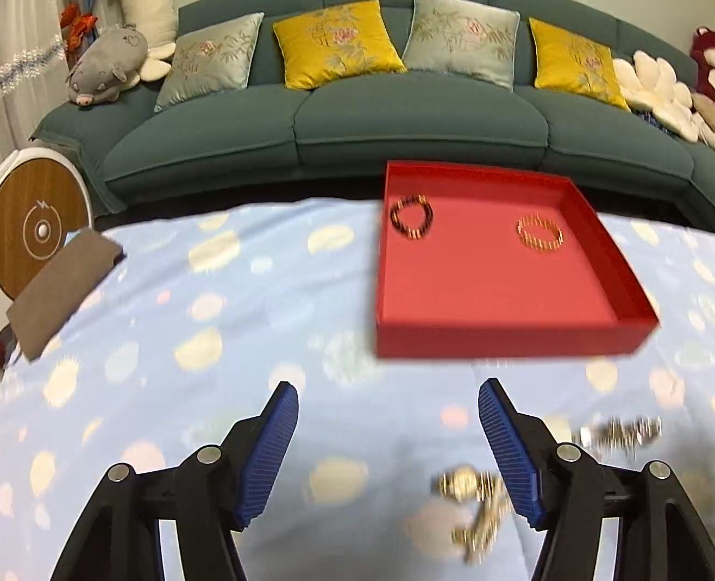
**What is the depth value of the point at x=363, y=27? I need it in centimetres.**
94.0 cm

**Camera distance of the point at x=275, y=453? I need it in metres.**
0.093 m

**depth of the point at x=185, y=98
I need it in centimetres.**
99.9 cm

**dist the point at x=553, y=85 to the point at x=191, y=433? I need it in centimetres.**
139.9 cm

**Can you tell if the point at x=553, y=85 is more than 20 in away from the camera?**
yes

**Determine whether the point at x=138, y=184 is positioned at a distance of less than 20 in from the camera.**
no

